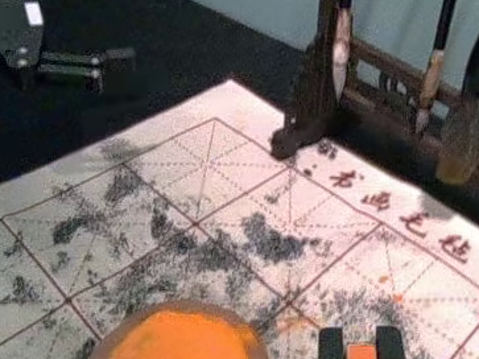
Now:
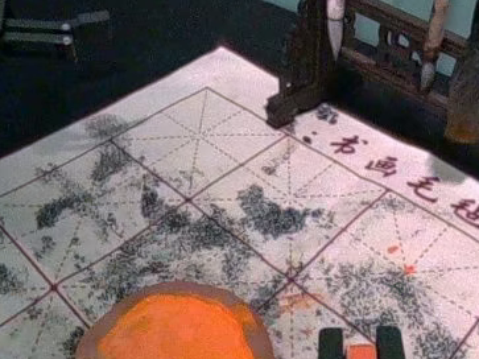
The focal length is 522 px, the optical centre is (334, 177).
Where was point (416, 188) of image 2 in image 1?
[407, 222]
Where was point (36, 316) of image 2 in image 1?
[51, 326]
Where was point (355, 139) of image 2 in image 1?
[353, 174]
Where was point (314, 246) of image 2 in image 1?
[311, 272]
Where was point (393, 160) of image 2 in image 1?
[387, 195]
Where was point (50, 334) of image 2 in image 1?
[64, 344]
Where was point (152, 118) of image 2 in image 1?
[163, 144]
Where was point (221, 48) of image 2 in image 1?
[230, 81]
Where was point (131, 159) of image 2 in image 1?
[142, 182]
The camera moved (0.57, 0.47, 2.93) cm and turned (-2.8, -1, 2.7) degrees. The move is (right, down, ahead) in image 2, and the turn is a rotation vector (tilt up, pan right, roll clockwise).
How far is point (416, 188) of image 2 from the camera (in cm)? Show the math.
In image 1: (407, 222)
Lens distortion: small
With the camera's turn undone = (407, 222) rotated by (2.8, 1, -2.7) degrees = (418, 193)
Disparity in y = 193 − 188 = 5 px, too small to triangulate
Depth ≈ 36.7 cm
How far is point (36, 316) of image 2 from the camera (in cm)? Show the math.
In image 1: (51, 326)
Lens distortion: small
With the camera's turn undone = (51, 326) rotated by (2.8, 1, -2.7) degrees = (73, 310)
Disparity in x = 73 − 36 = 37 px
Pixels from centre = 73 − 334 = -261 px
Depth = (focal length × move right − pixels from centre × move ahead) / disparity = (522 × 0.57 − (-261) × 2.93) / 37 = (297.54 − (-764.73)) / 37 = 1062.27 / 37 = 28.7 cm
